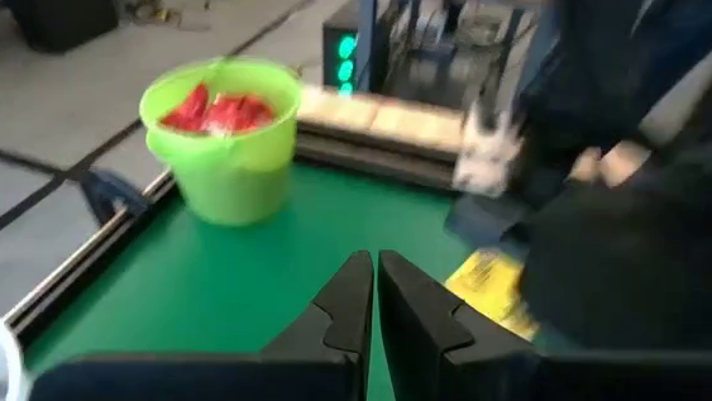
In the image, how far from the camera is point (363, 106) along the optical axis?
0.589 meters

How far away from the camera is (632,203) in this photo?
11.3 cm

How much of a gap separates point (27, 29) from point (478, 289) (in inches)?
132.98

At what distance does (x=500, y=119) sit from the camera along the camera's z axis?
20.90 inches

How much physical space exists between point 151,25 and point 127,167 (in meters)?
1.832

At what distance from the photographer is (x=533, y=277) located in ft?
0.410

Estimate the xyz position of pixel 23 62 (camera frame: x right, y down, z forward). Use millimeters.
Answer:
(-2182, -904, 2570)

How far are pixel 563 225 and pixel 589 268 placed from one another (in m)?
0.014

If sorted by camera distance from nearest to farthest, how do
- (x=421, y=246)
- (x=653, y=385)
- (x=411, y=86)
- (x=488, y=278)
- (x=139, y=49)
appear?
(x=653, y=385)
(x=488, y=278)
(x=421, y=246)
(x=411, y=86)
(x=139, y=49)

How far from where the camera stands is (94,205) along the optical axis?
16.73 inches

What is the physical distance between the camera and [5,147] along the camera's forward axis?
1894 mm

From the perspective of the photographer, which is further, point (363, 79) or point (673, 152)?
point (363, 79)

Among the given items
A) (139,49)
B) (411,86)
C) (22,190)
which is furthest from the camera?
(139,49)

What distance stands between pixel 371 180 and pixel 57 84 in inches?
107.21

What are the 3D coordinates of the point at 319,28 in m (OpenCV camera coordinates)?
(-0.283, -1.311, 3.104)

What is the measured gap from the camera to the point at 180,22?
313.7 cm

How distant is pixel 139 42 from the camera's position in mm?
2851

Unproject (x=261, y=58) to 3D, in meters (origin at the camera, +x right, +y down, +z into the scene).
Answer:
(-0.629, -0.935, 2.675)

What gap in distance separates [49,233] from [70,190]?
10.07 inches

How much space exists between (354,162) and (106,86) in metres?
2.491

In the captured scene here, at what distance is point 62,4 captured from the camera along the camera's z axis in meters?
2.545

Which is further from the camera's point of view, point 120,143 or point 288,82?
point 120,143

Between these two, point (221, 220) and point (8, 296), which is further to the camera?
point (8, 296)
